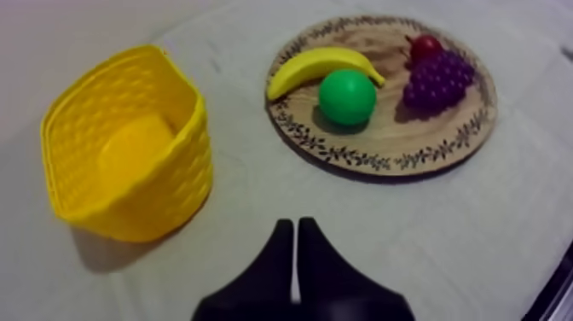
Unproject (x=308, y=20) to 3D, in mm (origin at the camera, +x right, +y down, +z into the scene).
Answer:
(39, -254, 547)

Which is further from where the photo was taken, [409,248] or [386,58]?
[386,58]

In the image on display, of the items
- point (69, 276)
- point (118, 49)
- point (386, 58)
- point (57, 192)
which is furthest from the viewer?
point (118, 49)

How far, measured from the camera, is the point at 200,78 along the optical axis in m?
0.497

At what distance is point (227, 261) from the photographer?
32.8 centimetres

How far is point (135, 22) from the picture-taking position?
0.572m

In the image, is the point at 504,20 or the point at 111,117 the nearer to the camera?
the point at 111,117

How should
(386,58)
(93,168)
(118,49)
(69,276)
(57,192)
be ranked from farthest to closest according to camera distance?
(118,49) > (386,58) > (93,168) > (69,276) > (57,192)

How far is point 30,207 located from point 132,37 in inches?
15.28

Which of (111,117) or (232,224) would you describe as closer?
(232,224)

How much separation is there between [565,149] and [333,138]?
0.324 metres

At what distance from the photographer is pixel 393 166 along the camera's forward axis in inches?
13.62

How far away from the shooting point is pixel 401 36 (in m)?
0.482

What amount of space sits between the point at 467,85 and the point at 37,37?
725 mm

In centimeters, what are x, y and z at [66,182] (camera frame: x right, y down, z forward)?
(-25.9, 2.3, 32.6)

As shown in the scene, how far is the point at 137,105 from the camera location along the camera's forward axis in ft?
1.476

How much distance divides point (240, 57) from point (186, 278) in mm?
350

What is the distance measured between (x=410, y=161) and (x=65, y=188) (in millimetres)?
390

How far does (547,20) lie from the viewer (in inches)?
18.98

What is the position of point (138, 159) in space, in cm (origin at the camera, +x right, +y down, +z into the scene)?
(-20.3, -0.5, 42.2)

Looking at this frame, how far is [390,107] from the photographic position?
406 millimetres

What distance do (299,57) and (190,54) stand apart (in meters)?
0.229

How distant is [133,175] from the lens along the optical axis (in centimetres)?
40.8
